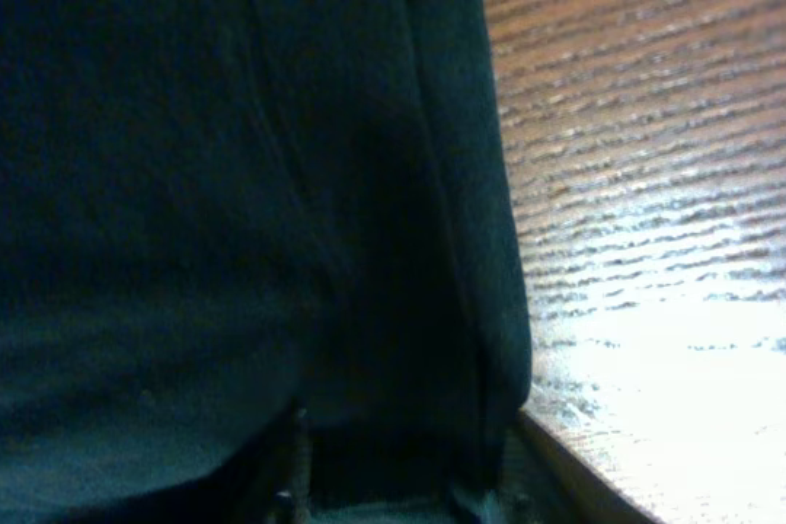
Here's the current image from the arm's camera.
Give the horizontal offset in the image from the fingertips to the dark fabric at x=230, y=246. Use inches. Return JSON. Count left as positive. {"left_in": 1.2}
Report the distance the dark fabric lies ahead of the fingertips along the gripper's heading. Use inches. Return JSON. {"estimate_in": 0.2}
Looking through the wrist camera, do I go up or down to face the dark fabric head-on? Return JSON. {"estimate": "up"}
